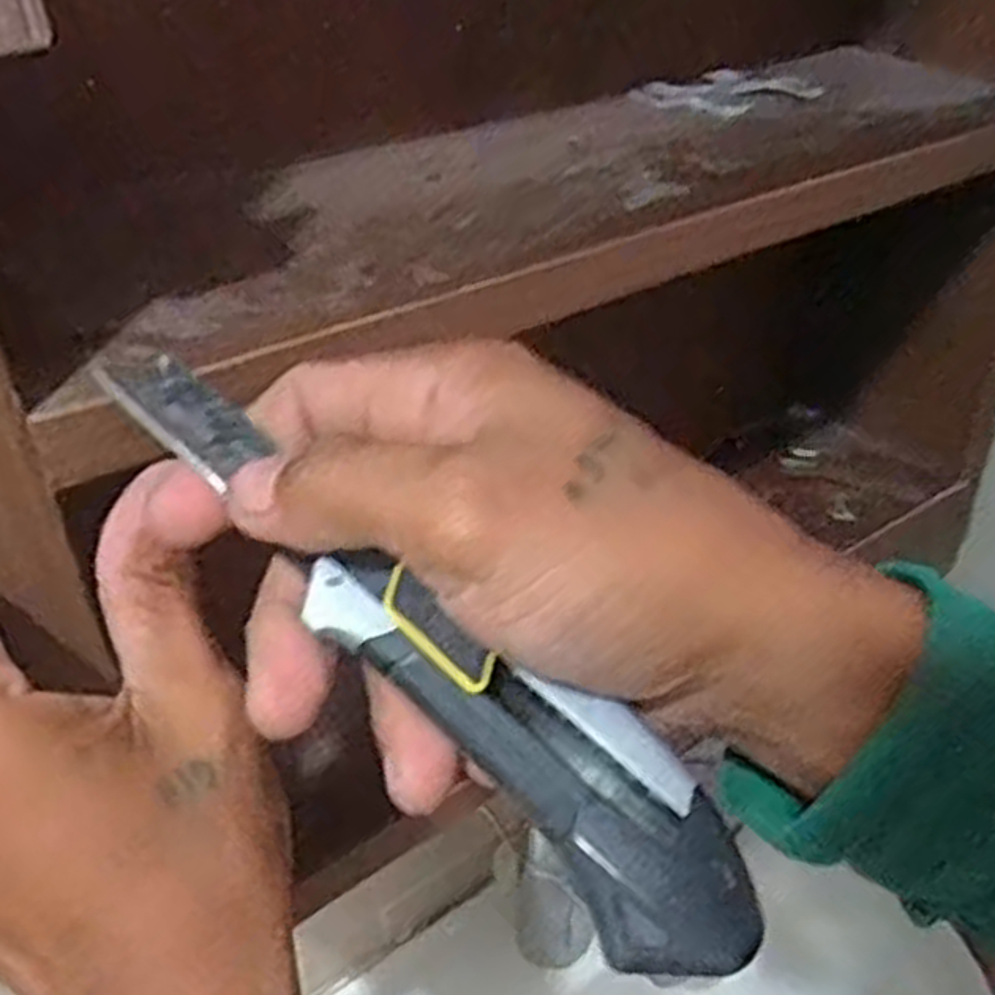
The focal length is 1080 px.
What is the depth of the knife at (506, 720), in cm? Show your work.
Edge pixels: (155, 352), (714, 980)
Real size across the view ~ 18.8 cm
Size in pixels = sqrt((714 - 155)**2 + (980 - 352)**2) = 841 px
Distance = focal length * real size / size in pixels = 1080 * 18.8 / 841 = 24.1 cm
